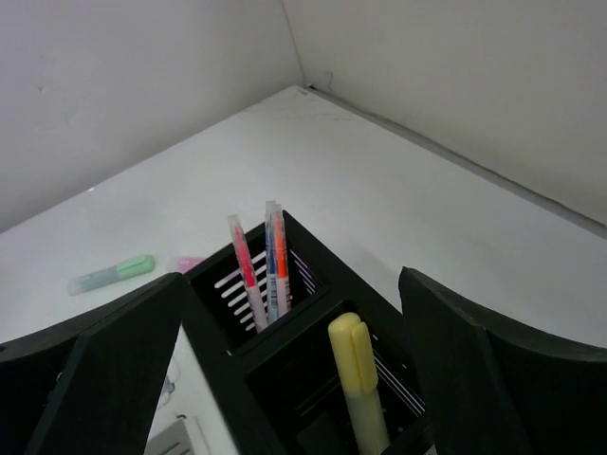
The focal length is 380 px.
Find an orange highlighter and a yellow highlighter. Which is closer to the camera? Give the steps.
Orange highlighter: at (283, 293), depth ≈ 27.5 cm
Yellow highlighter: at (348, 334), depth ≈ 21.4 cm
Compare the depths: 21.4 < 27.5
Answer: yellow highlighter
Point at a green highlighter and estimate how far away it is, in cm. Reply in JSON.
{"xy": [142, 264], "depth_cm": 47.5}
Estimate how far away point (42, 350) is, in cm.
7.3
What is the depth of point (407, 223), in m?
0.43
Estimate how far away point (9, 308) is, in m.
0.50
